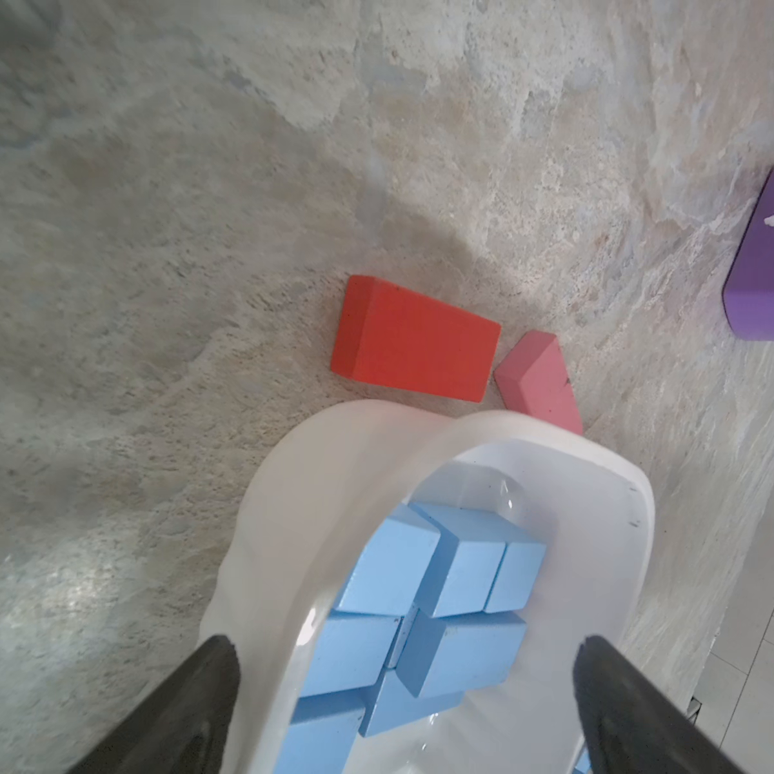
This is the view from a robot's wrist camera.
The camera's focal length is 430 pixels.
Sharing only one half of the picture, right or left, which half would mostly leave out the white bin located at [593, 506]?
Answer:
left
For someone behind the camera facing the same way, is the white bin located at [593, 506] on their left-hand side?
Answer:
no
